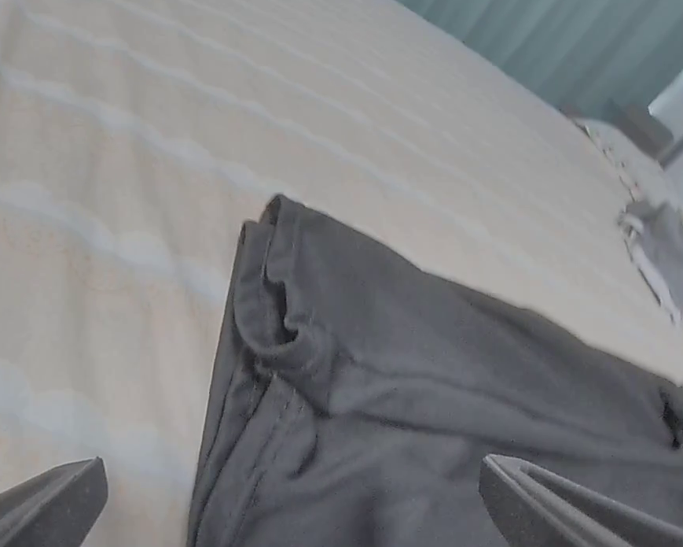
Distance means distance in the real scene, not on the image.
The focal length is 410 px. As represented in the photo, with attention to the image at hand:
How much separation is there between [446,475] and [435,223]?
0.616ft

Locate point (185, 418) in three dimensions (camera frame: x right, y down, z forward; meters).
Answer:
(-0.054, 0.051, 0.132)

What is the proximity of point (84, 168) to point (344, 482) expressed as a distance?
180mm

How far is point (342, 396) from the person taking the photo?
0.163m

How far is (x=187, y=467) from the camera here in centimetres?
12.3

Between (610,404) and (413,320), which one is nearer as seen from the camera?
(413,320)

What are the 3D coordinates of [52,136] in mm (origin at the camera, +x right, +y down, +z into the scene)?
(-143, -69, 167)

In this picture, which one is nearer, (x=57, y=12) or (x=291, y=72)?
(x=57, y=12)

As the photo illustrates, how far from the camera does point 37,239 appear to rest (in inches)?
5.33

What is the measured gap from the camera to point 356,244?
0.221m

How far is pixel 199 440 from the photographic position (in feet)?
0.427

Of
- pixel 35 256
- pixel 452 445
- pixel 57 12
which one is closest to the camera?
pixel 35 256

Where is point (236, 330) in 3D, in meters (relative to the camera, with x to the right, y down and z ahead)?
(-0.042, 0.023, 0.160)

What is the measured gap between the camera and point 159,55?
25.6 cm

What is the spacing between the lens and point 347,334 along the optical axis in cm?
18.3

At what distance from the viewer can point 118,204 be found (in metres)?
0.167

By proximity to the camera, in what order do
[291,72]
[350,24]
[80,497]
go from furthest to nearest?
[350,24]
[291,72]
[80,497]

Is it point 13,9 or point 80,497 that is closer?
point 80,497

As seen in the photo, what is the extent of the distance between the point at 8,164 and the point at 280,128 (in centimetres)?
17.6

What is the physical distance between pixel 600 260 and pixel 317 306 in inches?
18.95

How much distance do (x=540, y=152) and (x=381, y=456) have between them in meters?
0.679

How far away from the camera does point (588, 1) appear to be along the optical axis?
1.353m

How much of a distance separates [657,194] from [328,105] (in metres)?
1.227
